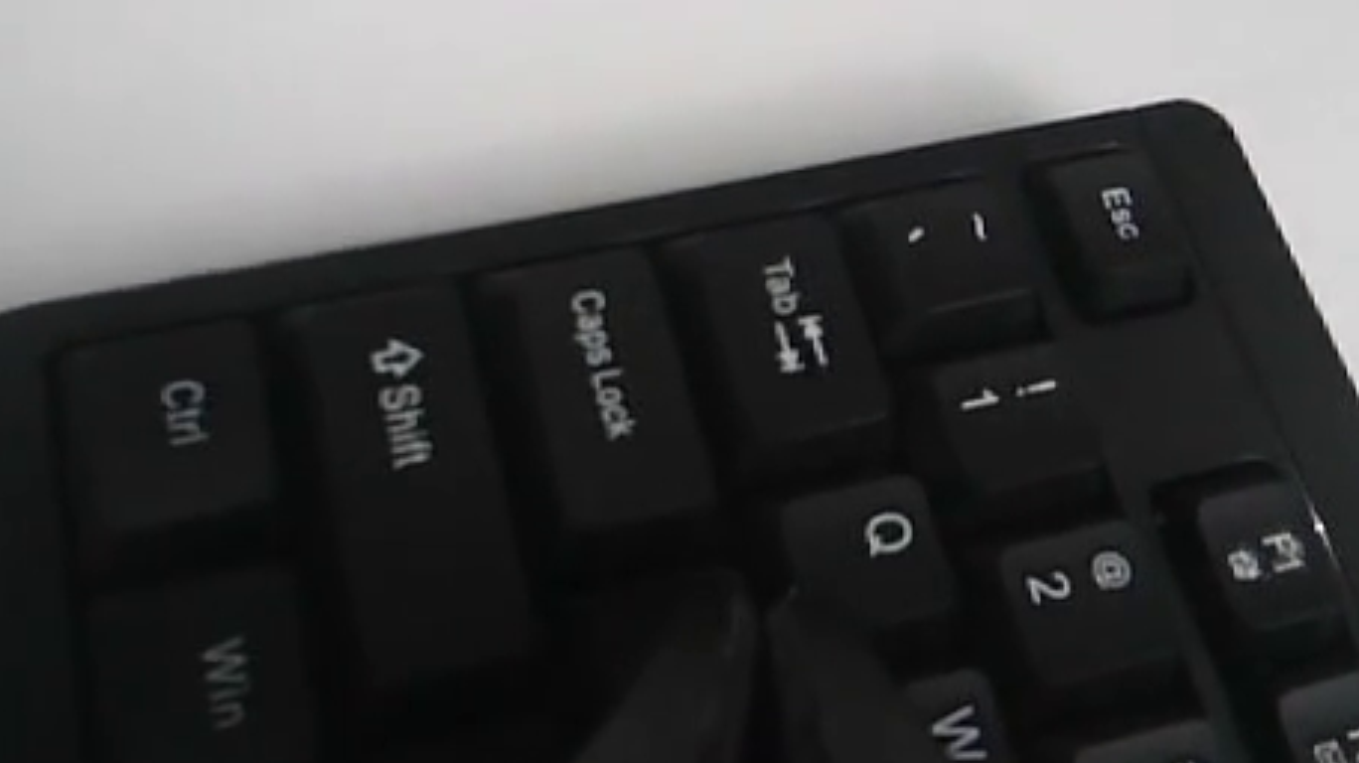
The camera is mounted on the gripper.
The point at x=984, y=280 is 0.8 inches above the table.
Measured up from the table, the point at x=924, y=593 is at 0.7 inches.
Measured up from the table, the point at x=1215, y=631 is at 0.7 inches.
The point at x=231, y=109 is 0.0 inches above the table.
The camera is 5.7 inches above the table.
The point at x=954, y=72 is 0.0 inches above the table.
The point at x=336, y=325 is 0.7 inches above the table.
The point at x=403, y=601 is 0.7 inches above the table.
